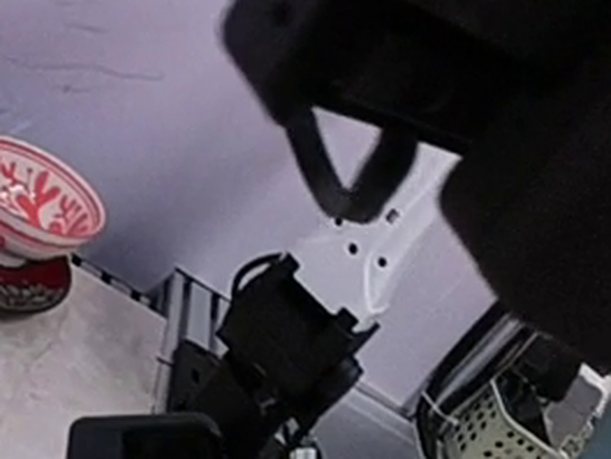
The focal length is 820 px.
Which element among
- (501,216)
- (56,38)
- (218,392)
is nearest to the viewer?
(501,216)

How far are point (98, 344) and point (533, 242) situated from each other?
521 millimetres

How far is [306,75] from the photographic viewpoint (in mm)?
78

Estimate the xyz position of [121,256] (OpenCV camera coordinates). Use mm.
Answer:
(-165, 23, 723)

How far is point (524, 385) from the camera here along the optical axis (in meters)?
0.881

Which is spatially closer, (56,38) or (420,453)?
(56,38)

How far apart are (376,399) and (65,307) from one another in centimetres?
34.6

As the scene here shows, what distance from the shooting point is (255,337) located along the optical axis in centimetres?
49.3

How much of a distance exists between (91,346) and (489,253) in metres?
0.508

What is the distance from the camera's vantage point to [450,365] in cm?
79.9

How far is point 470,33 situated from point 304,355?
42.3 cm

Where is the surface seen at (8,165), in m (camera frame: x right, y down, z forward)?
(-0.219, -0.051, 0.582)

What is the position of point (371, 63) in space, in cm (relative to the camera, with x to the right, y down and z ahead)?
(0.7, -1.6, 7.9)

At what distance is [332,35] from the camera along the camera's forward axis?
0.076 m

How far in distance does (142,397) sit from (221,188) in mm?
221

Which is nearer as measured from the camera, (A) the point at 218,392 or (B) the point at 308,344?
(B) the point at 308,344

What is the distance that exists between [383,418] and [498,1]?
2.389 ft

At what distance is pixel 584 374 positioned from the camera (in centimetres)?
90.5

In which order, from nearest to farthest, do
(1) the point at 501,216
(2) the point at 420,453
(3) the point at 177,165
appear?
(1) the point at 501,216, (3) the point at 177,165, (2) the point at 420,453

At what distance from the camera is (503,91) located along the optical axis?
0.084 meters

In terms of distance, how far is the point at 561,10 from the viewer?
7.2cm

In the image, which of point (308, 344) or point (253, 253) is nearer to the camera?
point (308, 344)

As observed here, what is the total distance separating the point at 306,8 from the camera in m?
0.074
